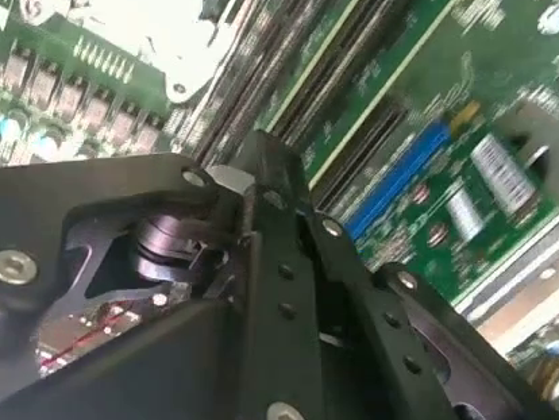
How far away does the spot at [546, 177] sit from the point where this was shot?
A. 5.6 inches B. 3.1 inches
A.
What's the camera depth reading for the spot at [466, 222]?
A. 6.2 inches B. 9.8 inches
A.
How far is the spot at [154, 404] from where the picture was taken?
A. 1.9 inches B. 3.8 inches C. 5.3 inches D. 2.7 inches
D.
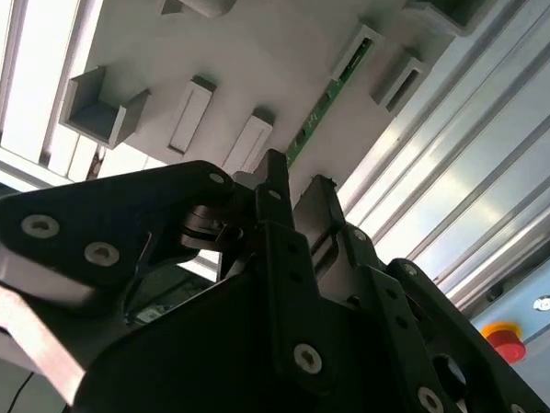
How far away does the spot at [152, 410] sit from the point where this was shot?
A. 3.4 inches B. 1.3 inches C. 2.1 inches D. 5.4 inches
C.
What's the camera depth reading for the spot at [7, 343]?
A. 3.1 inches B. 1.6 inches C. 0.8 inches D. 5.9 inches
A.
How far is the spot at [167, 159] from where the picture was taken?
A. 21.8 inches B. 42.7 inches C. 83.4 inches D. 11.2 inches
D.
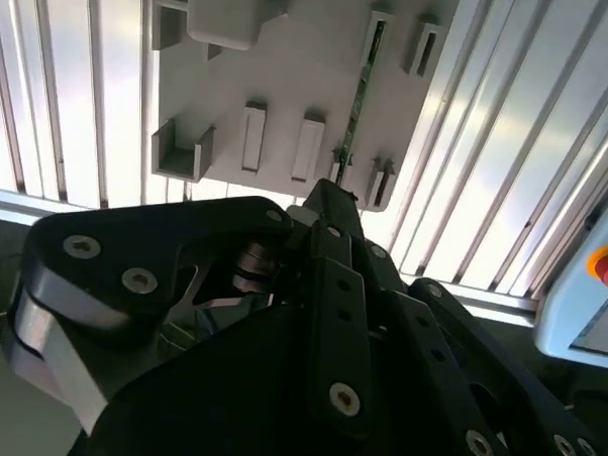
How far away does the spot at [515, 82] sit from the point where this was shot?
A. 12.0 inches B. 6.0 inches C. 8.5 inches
A.
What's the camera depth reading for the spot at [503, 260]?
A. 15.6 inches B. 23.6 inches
A.
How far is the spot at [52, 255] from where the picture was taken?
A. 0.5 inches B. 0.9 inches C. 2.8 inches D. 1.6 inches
C.
